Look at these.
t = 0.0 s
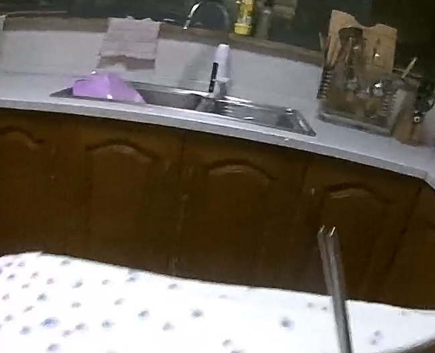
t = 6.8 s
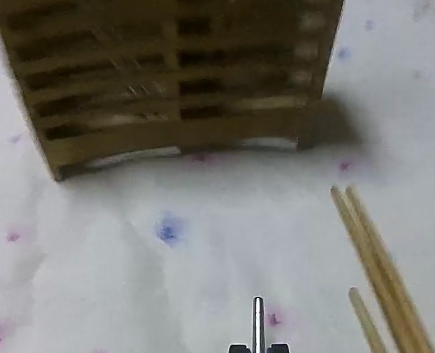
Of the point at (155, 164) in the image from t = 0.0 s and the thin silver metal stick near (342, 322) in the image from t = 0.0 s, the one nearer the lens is the thin silver metal stick near (342, 322) in the image from t = 0.0 s.
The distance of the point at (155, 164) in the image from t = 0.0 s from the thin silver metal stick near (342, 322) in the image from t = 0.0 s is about 1.0 meters.
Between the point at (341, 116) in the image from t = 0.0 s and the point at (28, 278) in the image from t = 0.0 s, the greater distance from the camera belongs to the point at (341, 116) in the image from t = 0.0 s.
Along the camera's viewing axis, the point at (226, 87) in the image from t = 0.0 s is 1.5 meters out.
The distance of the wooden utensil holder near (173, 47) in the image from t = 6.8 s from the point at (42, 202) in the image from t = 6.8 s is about 0.1 meters.
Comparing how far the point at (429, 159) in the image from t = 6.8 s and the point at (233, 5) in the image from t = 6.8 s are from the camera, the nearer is the point at (233, 5) in the image from t = 6.8 s.
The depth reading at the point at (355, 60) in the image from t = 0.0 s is 1.4 meters.
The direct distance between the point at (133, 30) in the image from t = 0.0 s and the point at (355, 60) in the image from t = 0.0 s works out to 0.9 meters.
